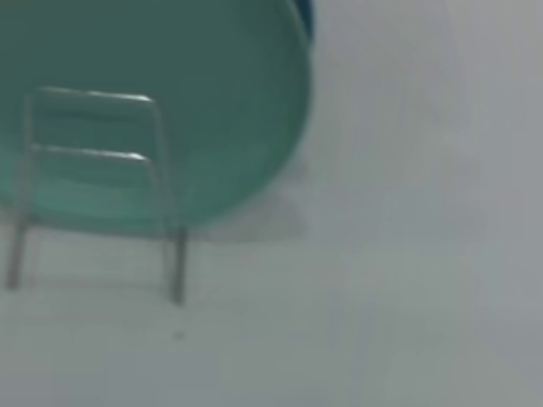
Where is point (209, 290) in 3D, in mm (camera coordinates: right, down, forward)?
(-32, 45, 539)

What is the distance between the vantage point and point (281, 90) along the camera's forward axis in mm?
503

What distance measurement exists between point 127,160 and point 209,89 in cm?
6.6

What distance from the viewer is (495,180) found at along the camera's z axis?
608 mm

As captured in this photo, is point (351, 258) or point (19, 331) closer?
point (19, 331)

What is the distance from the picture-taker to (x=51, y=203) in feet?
1.809

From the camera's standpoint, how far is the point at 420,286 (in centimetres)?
55.4

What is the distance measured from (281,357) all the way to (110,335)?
86 mm

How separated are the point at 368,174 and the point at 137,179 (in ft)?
0.440

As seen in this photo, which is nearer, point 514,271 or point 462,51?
point 514,271

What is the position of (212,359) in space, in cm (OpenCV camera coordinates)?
(-2.9, 7.7, 51.3)

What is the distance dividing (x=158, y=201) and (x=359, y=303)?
117mm

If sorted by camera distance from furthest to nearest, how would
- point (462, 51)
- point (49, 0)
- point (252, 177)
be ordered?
point (462, 51), point (252, 177), point (49, 0)

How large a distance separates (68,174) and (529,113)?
0.278m

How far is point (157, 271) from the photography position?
0.544m

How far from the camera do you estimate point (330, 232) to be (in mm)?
572

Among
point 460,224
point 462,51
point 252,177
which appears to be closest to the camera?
point 252,177

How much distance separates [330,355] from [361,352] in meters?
0.016

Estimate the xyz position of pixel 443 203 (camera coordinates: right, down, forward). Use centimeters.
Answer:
(9.5, 0.0, 59.2)

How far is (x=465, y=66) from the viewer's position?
26.26 inches

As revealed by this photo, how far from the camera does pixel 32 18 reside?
19.23 inches

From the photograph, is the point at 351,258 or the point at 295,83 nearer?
the point at 295,83

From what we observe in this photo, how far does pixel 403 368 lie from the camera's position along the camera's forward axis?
52.1 centimetres
